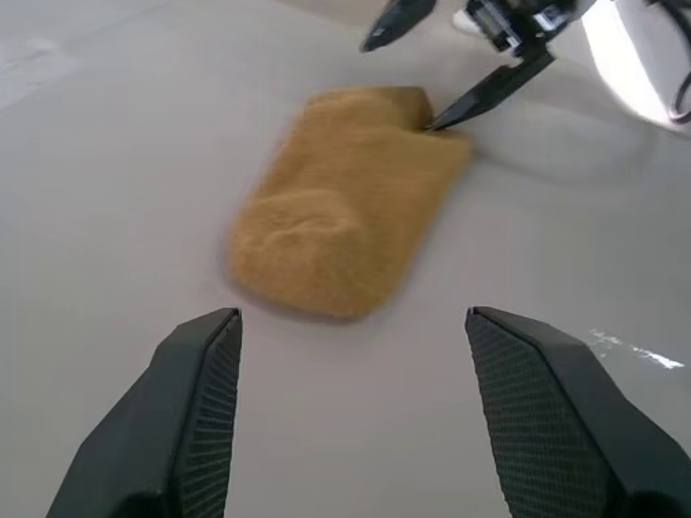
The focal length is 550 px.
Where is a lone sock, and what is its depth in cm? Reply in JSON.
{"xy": [345, 204], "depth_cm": 21.9}
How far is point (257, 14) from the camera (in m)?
0.371
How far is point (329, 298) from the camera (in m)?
0.191
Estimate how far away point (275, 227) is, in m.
0.204
